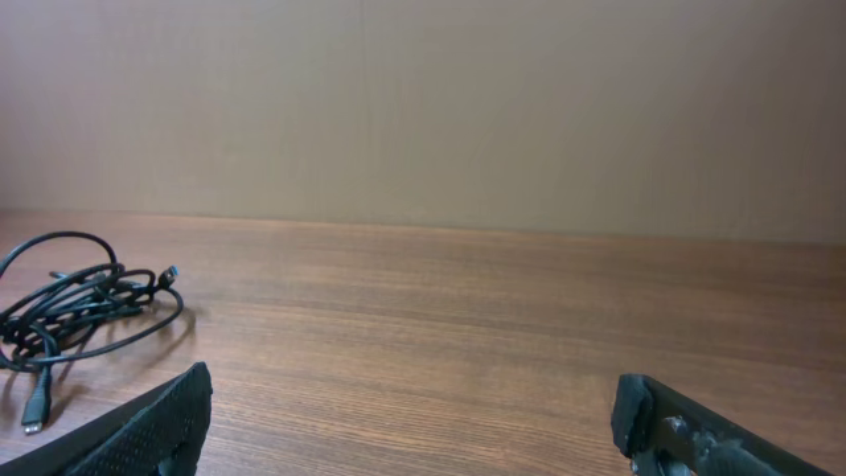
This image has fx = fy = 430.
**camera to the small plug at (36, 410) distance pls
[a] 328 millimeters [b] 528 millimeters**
a

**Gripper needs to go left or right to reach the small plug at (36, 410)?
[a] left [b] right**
a

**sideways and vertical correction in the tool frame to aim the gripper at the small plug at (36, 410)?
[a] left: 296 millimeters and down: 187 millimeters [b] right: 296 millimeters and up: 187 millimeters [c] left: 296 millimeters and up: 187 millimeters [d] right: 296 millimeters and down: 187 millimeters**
a

